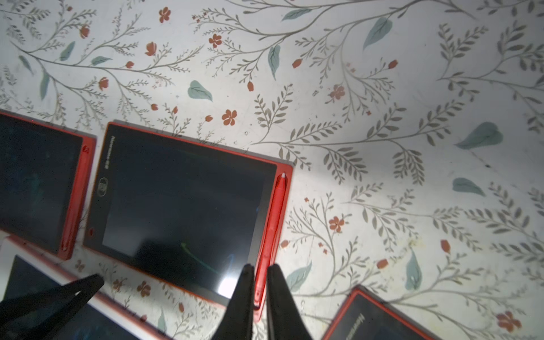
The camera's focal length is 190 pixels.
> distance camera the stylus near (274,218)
0.180 metres
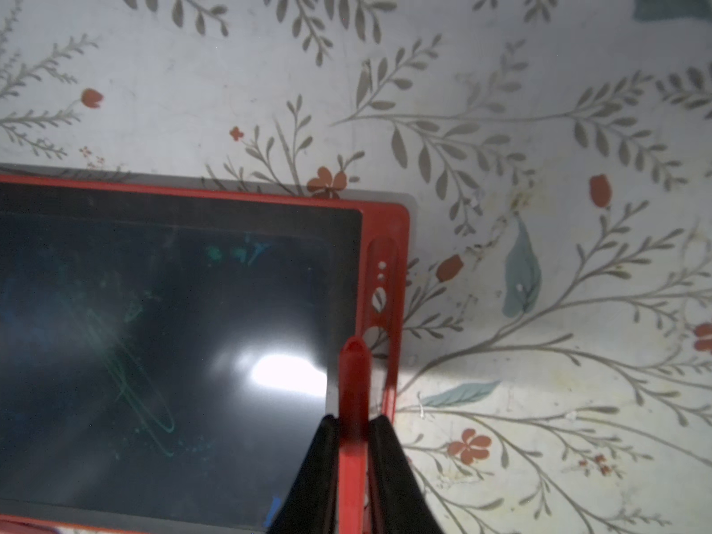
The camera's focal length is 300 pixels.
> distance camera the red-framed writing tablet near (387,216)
0.096 metres
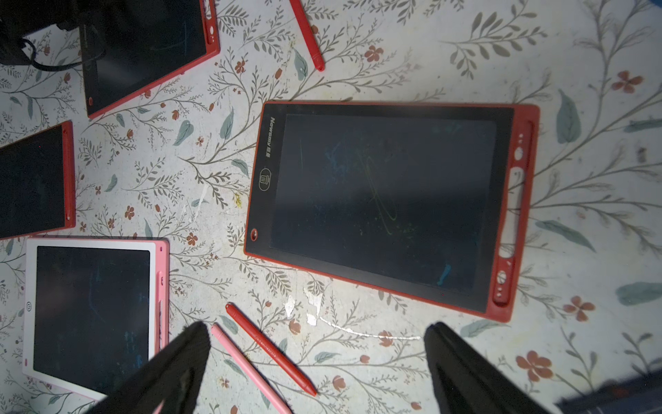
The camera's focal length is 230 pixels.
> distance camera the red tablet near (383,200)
0.191 metres
